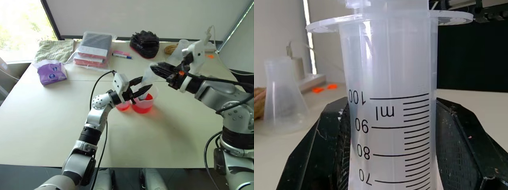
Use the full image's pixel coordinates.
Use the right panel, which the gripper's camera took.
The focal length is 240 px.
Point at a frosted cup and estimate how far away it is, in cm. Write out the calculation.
Pixel: (287, 96)
Opposite edges: (266, 95), (301, 95)
Size in pixels = 301 - 266 = 35 px
Real size ~ 6.2 cm
Depth = focal length * real size / size in pixels = 240 * 6.2 / 35 = 42.5 cm
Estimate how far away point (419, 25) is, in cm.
8.0
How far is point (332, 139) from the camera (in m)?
0.07
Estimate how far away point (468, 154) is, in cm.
6.3
